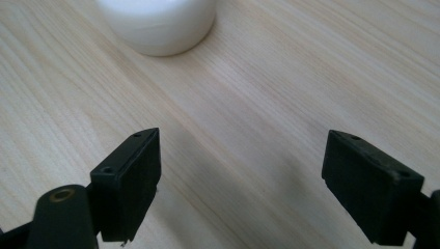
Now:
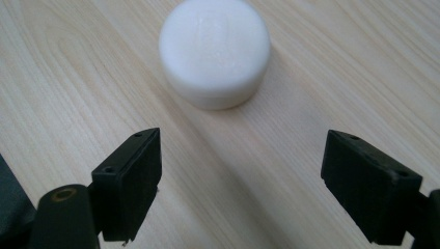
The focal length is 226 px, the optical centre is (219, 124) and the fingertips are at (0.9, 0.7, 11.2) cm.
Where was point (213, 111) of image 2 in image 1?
[165, 57]
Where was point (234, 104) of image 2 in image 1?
[186, 47]
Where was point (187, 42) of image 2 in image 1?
out of view
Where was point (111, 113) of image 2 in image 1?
[56, 75]
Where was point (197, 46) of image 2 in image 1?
out of view
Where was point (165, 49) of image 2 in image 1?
out of view
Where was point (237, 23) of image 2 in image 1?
out of view
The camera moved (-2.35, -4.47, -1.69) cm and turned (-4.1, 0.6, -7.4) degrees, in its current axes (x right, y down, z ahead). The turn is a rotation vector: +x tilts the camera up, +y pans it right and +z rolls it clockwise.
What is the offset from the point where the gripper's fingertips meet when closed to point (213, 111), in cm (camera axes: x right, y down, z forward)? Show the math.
Same point in image 1: (165, 57)
Lens distortion: small
Without the rotation = (165, 57) rotated by (4.1, -0.6, 7.4) degrees = (171, 32)
Parallax in y = 32 − 111 = -79 px
Pixels from centre = 32 − 124 = -92 px
Depth = (focal length × move down − pixels from centre × move ahead) / parallax = (226 × (-4.47) − (-92) × (-1.69)) / (-79) = (-1010.22 − 155.48) / (-79) = -1165.7 / (-79) = 14.8 cm
Right of the camera = (x − centre x) × depth / focal length = (213 − 219) × 14.8 / 226 = -0.4 cm
Down from the camera = (y − centre y) × depth / focal length = (111 − 124) × 14.8 / 226 = -0.9 cm
From the fingertips = (right, down, depth) − fingertips = (-0.4, -0.9, 14.8) − (0.9, 0.7, 11.2) = (-1.3, -1.6, 3.6) cm
Is that point where the fingertips would close? no
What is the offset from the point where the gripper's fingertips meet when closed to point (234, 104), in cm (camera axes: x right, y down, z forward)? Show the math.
Same point in image 1: (186, 47)
Lens distortion: small
Without the rotation = (186, 47) rotated by (4.1, -0.6, 7.4) degrees = (194, 24)
Parallax in y = 24 − 104 = -80 px
Pixels from centre = 24 − 124 = -100 px
Depth = (focal length × move down − pixels from centre × move ahead) / parallax = (226 × (-4.47) − (-100) × (-1.69)) / (-80) = (-1010.22 − 169) / (-80) = -1179.22 / (-80) = 14.7 cm
Right of the camera = (x − centre x) × depth / focal length = (234 − 219) × 14.7 / 226 = 1.0 cm
Down from the camera = (y − centre y) × depth / focal length = (104 − 124) × 14.7 / 226 = -1.3 cm
From the fingertips = (right, down, depth) − fingertips = (1.0, -1.3, 14.7) − (0.9, 0.7, 11.2) = (0.1, -2.0, 3.5) cm
Is that point where the fingertips would close? no
